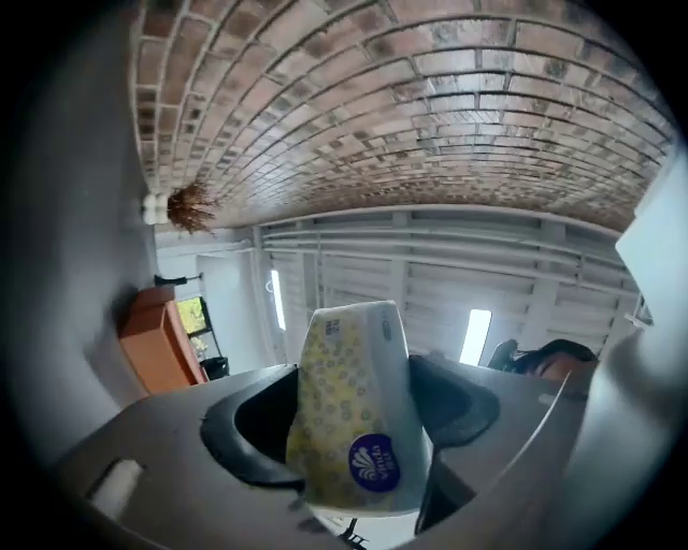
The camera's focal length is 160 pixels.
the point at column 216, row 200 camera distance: 975 mm.
